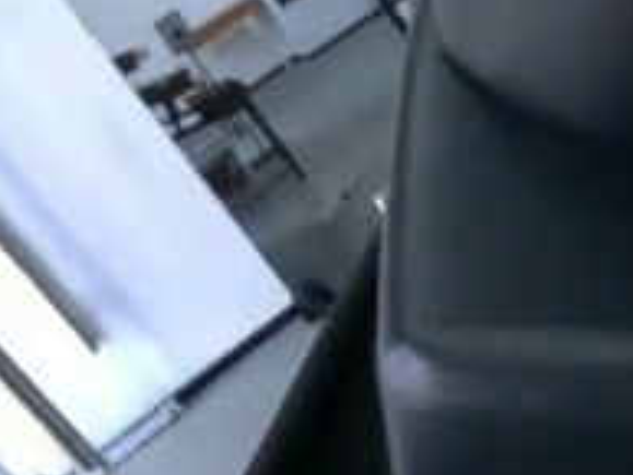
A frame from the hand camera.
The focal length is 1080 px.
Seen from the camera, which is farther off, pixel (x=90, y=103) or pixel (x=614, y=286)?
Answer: pixel (x=90, y=103)
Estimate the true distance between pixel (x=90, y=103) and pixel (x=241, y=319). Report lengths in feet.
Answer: 2.6
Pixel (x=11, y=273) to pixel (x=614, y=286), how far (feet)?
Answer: 11.4
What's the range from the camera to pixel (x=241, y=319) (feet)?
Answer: 11.6
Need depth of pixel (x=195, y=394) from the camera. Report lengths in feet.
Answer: 11.8
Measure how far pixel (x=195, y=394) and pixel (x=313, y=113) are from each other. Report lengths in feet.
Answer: 4.5
